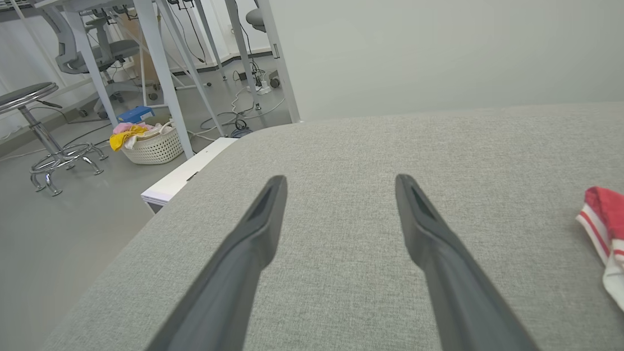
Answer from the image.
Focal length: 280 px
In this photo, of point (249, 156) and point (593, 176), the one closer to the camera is point (593, 176).
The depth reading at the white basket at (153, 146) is 133.7 centimeters.
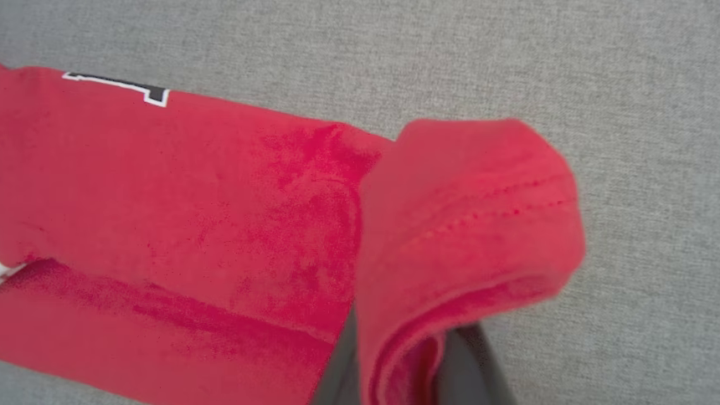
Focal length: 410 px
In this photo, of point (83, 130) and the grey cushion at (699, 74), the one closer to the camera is the grey cushion at (699, 74).
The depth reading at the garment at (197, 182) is 17.9 centimeters.
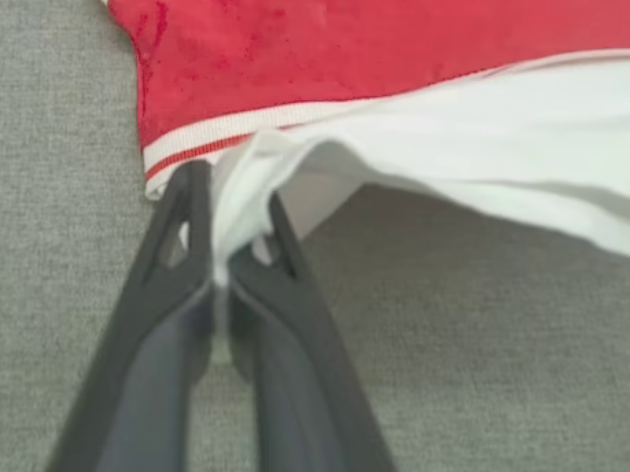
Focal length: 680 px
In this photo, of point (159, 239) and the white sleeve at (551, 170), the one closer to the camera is point (159, 239).
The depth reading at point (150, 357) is 7.0 centimeters.
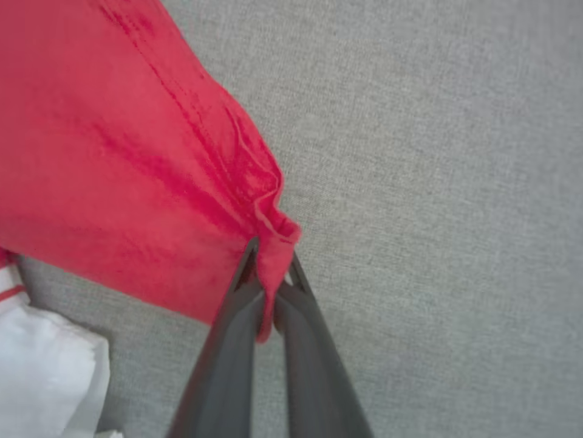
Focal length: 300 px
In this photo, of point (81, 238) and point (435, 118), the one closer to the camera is point (81, 238).
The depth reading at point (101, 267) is 12.2 centimeters.
